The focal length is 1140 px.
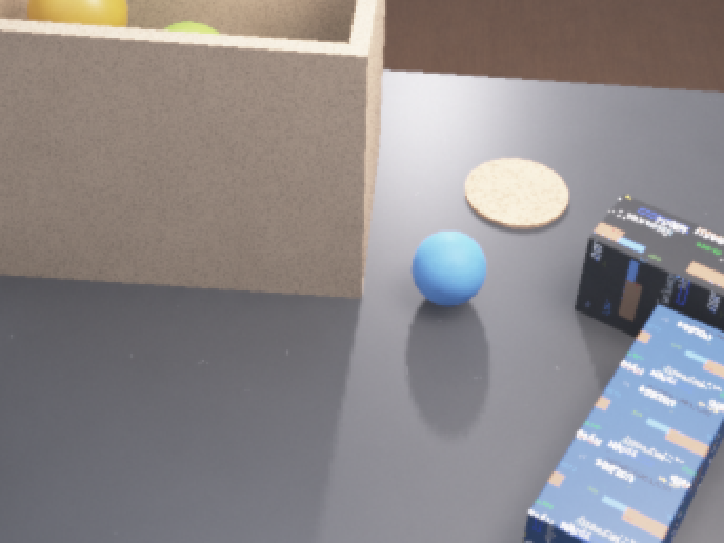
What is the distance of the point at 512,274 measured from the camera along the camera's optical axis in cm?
90.0

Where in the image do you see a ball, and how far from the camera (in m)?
(449, 268), 0.834 m

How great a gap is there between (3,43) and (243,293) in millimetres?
254

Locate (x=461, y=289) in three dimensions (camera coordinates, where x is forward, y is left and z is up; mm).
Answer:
(840, -74, -13)

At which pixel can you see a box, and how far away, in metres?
(664, 270), 0.796 metres

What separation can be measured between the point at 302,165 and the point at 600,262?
22.9cm

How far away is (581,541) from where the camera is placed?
0.646 metres

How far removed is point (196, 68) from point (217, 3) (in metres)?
0.199

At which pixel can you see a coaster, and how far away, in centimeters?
(516,194), 96.5 centimeters

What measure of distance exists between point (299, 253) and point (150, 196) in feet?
0.378

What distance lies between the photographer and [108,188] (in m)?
0.822

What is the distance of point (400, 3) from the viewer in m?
2.644

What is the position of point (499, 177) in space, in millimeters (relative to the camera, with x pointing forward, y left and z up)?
(981, -120, 81)

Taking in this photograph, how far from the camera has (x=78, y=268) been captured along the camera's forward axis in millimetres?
880

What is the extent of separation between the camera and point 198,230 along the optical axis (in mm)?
843

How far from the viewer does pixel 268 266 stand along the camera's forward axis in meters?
0.863

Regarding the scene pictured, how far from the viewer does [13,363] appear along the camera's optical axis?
82.8 centimetres
